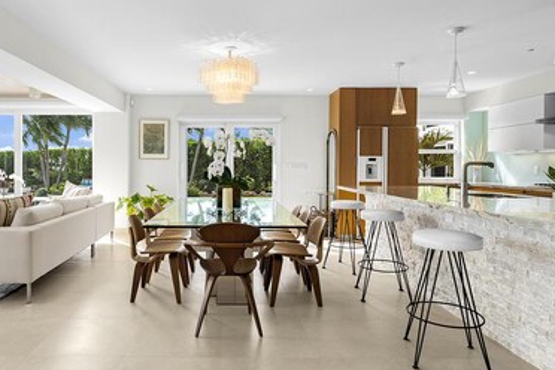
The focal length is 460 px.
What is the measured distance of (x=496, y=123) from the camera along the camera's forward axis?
25.6 feet

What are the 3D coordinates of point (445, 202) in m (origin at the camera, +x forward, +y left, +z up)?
(3.60, -1.23, -0.13)

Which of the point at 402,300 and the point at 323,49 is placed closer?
the point at 402,300

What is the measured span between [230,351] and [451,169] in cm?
705

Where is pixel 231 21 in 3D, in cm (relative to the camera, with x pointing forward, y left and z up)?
(413, 43, 149)

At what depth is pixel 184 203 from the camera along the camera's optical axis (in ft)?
16.4

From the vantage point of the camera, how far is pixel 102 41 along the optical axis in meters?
4.61

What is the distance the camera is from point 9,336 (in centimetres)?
292

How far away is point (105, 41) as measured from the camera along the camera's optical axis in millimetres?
4617

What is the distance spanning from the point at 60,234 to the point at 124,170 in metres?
3.66

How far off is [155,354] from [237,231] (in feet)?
3.07

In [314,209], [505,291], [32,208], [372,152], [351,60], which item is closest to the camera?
[505,291]

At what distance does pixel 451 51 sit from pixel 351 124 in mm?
2324

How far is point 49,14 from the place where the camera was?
3764 millimetres

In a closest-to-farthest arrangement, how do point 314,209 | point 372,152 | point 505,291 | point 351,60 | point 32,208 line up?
point 505,291 < point 32,208 < point 314,209 < point 351,60 < point 372,152

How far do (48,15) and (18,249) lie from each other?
2.07m

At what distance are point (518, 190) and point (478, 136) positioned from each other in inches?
90.8

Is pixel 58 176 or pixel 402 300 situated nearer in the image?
pixel 402 300

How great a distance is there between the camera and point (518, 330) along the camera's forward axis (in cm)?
306

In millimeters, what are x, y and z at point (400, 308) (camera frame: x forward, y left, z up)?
(3958, -993, -1019)

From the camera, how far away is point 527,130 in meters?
7.05

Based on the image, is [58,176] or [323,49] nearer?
[323,49]

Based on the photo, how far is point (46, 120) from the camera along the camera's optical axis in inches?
314
